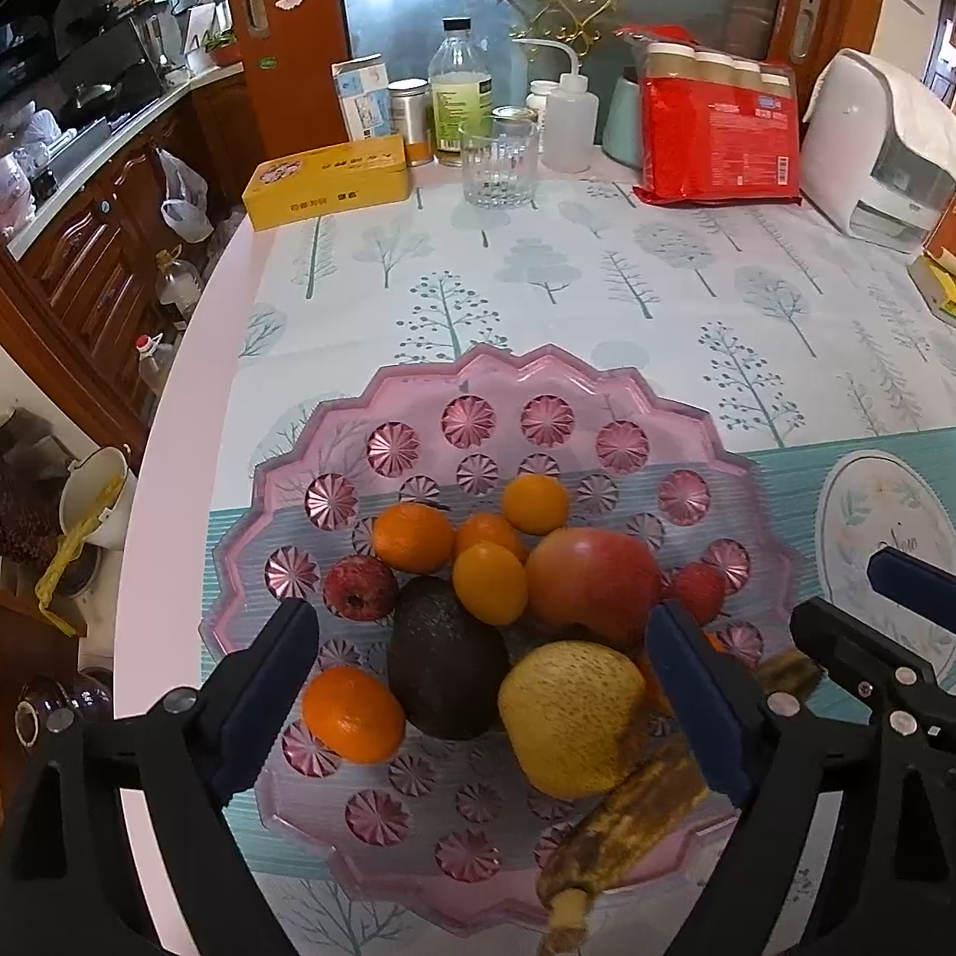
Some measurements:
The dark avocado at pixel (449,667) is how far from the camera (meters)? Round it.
Somewhere near 0.19 meters.
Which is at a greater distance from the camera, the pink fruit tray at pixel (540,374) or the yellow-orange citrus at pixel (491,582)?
The pink fruit tray.
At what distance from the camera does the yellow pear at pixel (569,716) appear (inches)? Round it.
Around 6 inches.
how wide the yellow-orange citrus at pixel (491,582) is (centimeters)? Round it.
I'd say 4 centimeters.
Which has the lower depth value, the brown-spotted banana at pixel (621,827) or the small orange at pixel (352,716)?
Going with the brown-spotted banana.
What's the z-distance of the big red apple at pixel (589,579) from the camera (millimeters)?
It's roughly 191 millimeters from the lens.
